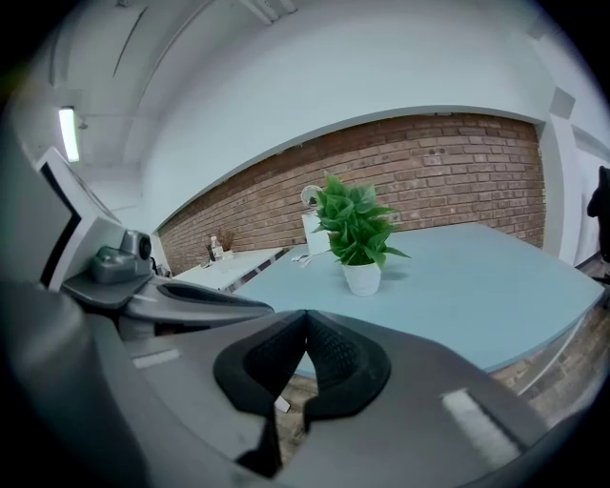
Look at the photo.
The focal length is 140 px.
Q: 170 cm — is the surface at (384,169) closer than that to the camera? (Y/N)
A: Y.
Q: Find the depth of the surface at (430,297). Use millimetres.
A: 250 mm.
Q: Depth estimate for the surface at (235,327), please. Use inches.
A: 2.6 in.
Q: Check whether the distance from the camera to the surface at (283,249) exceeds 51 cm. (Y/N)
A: Y.
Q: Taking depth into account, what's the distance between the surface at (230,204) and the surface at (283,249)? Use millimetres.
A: 639 mm.
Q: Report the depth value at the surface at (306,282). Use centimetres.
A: 47.5 cm.
